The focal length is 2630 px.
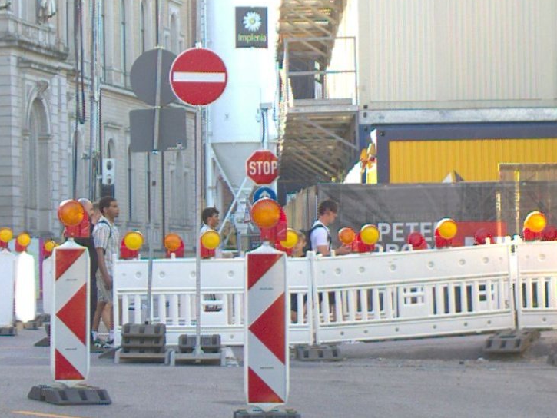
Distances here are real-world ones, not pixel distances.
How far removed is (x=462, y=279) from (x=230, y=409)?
28.6 feet

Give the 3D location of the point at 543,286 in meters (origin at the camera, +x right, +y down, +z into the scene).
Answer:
(2.81, 0.82, 28.15)

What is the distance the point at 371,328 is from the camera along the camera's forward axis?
28.2 metres

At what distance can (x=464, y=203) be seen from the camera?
32.7 m

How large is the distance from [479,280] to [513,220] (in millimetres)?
4345

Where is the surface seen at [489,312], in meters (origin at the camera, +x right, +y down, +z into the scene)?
(2.25, 1.09, 28.19)

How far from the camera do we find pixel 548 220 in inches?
1273

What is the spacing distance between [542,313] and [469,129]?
926 cm

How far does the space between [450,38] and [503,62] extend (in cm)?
87

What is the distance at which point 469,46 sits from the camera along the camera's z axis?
3990 centimetres

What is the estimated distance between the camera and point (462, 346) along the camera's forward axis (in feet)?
92.0

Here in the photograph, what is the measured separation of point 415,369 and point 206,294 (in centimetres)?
368

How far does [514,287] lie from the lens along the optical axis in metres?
28.1

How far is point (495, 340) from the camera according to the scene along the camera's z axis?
2867 cm

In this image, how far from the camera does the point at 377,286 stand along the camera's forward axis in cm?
2809

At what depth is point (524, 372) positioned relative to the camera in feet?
82.5

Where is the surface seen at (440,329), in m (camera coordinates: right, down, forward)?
(1.72, 1.27, 28.18)
